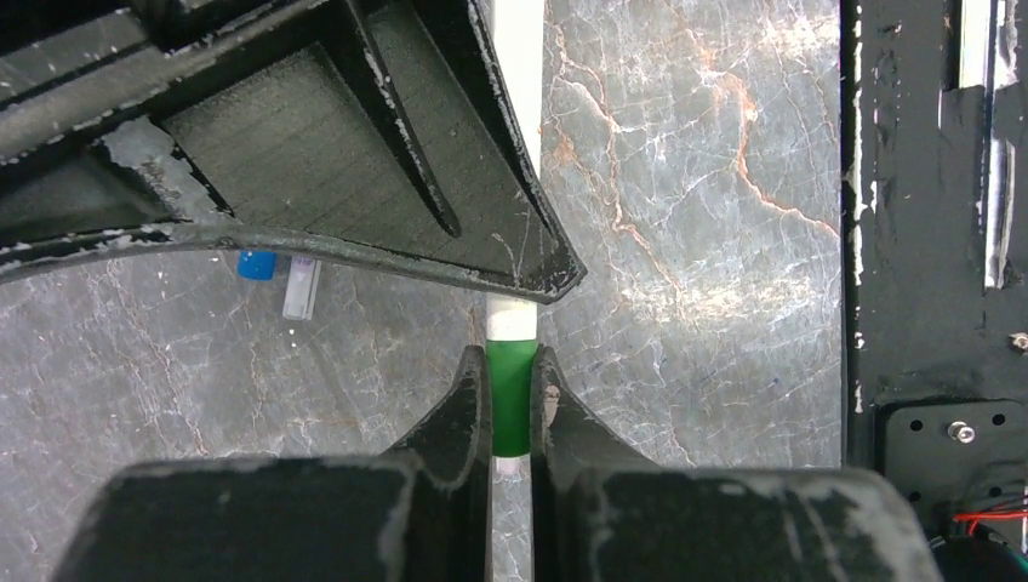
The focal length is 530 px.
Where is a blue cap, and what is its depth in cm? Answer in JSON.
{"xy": [256, 264], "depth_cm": 25.9}
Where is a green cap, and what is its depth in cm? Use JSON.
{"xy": [512, 400], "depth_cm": 10.2}
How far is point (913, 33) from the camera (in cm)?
24.5
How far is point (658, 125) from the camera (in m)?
0.257
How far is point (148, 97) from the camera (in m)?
0.069
